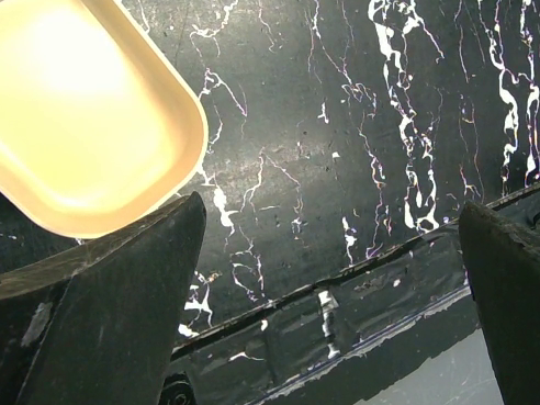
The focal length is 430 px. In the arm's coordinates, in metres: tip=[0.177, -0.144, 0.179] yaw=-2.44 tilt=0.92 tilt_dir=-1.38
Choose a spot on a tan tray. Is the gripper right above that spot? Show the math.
Tan tray: pixel (79, 101)
Spot straight below the gripper: (200, 153)
Gap right in the image: about -0.070 m
Gap up in the image: about 0.035 m
Image right, in the arm's axes = (cos(yaw), sin(yaw)) = (cos(-2.44), sin(-2.44)) = (-0.764, -0.645)
Image up, in the arm's axes = (-sin(yaw), cos(yaw)) = (0.645, -0.764)
Move = gap right * image right + gap up * image up = -0.070 * (-0.764, -0.645) + 0.035 * (0.645, -0.764) = (0.076, 0.018) m
Target = tip + move = (0.177, -0.144) + (0.076, 0.018) = (0.253, -0.126) m
Length of the move = sqrt(0.076^2 + 0.018^2) = 0.078 m
Lined up (within 0.02 m)? 0.078 >= 0.02, so no
